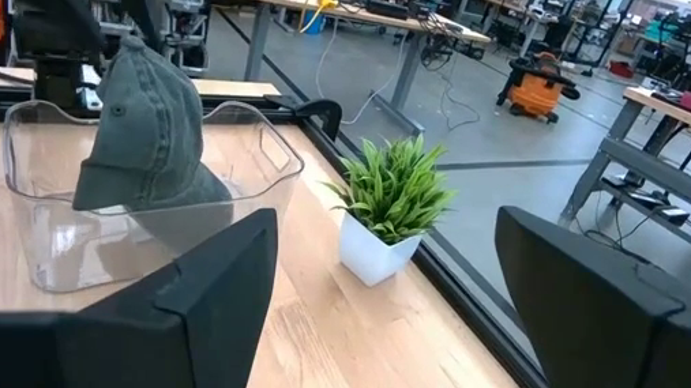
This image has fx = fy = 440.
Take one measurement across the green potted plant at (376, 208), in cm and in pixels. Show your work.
True size ≈ 15.4 cm
Edge pixels: (340, 257), (423, 145)
Size in pixels = √((423 - 340)² + (257 - 145)²) = 139 px
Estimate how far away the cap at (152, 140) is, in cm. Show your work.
True size ≈ 12.8 cm
Edge pixels: (151, 209), (154, 52)
Size in pixels = √((154 - 151)² + (209 - 52)²) = 157 px
Distance = focal length · true size / size in pixels = 440 · 12.8 / 157 = 35.9 cm
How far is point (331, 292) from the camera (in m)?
0.460
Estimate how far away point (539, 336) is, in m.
0.085
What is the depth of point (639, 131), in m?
2.642
